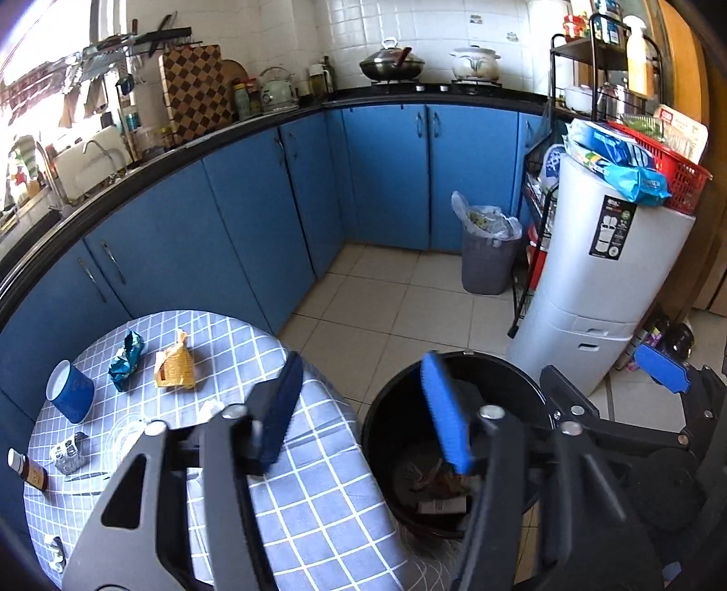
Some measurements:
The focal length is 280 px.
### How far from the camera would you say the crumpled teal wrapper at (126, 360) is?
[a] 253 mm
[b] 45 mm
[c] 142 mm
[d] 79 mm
[a]

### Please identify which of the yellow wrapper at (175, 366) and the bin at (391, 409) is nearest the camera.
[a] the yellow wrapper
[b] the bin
[a]

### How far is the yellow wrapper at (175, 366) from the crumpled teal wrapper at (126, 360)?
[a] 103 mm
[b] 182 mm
[a]

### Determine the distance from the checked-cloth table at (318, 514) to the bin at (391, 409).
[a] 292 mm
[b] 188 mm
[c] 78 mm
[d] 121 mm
[b]

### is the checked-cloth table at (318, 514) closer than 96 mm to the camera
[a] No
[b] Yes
[a]

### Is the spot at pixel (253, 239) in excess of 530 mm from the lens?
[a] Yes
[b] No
[a]

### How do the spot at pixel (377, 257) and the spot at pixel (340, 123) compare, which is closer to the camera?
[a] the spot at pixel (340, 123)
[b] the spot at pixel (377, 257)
[a]

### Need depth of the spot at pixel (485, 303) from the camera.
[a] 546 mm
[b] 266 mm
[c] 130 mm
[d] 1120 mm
[d]

